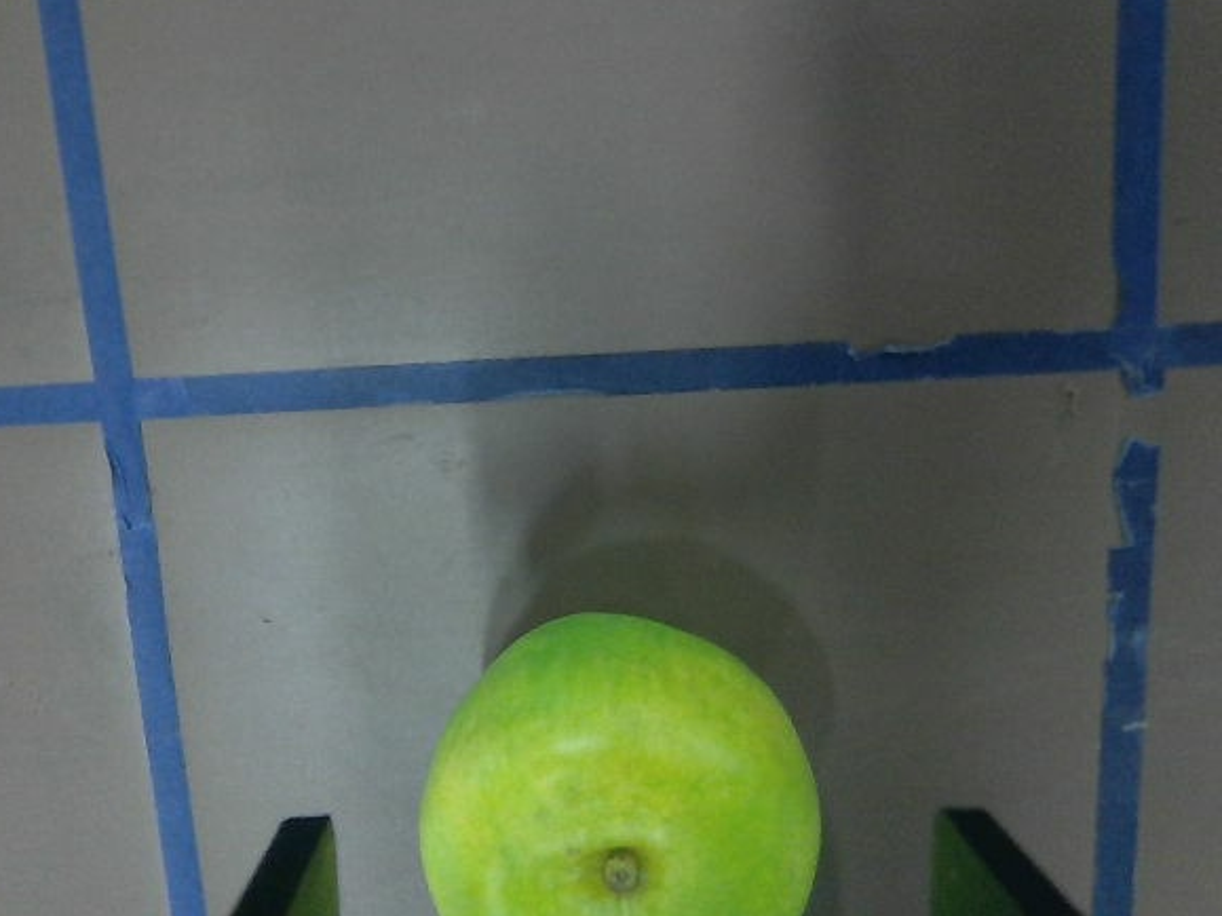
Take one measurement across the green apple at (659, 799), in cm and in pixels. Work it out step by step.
Real size ≈ 7.9 cm
Endpoints: (423, 799), (817, 799)
Size in pixels = 817 - 423 = 394 px
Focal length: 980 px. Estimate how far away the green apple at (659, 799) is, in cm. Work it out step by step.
Depth = focal length * real size / size in pixels = 980 * 7.9 / 394 = 19.6 cm
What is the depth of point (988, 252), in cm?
21.5
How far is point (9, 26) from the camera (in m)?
0.223
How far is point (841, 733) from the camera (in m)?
0.240
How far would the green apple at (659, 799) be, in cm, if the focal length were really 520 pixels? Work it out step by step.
Depth = focal length * real size / size in pixels = 520 * 7.9 / 394 = 10.4 cm
